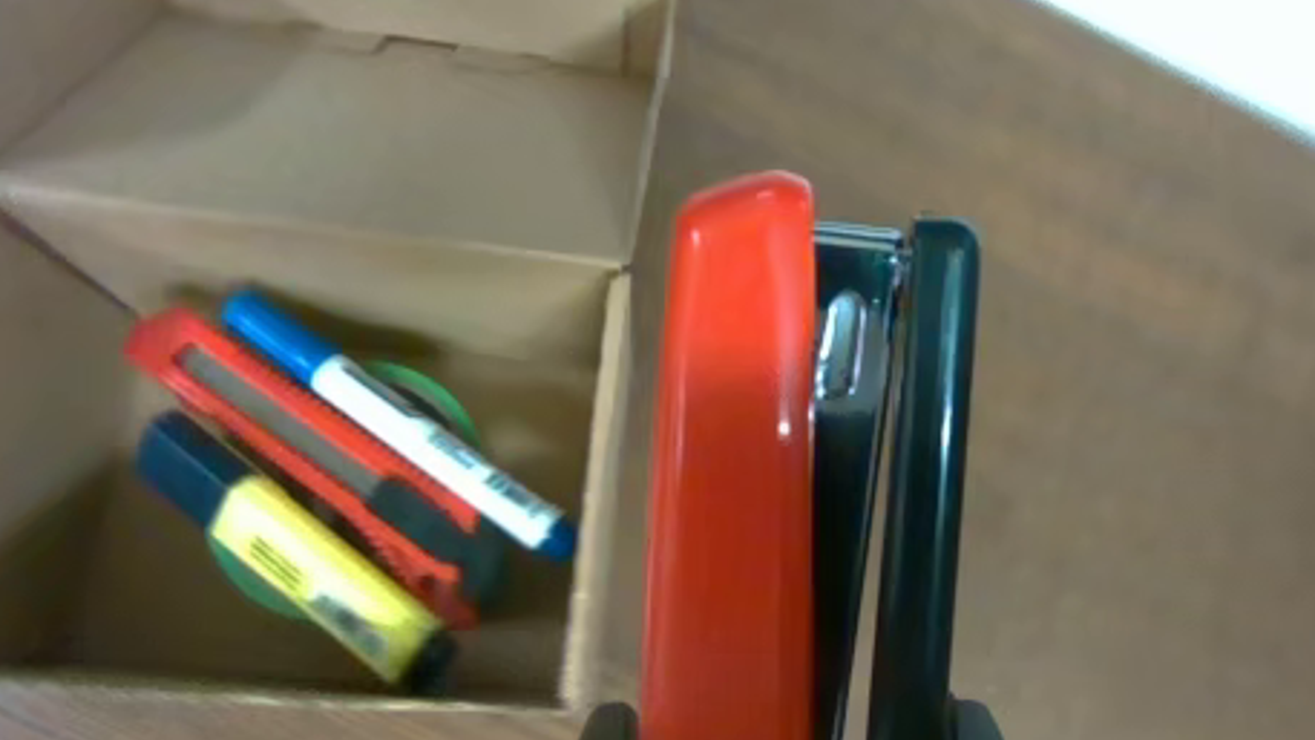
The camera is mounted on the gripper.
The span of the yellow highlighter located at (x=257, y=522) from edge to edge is 2.5 centimeters.
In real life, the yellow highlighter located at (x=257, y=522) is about 12.1 centimeters long.
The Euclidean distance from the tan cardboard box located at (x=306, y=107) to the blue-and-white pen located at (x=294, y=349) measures 8.6 centimeters.
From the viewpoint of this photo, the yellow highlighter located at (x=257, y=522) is 28.7 centimeters away.
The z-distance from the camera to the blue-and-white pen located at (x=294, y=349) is 31.0 centimeters.
